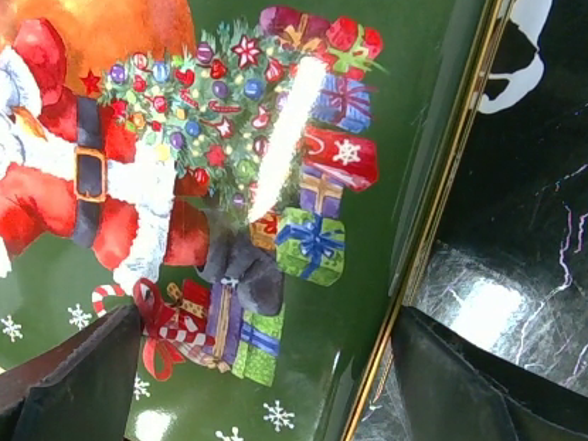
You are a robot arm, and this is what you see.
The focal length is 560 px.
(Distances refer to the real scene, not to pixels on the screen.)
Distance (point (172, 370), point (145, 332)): 13 mm
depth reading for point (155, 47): 119 mm
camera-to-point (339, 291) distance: 119 mm
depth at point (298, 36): 105 mm
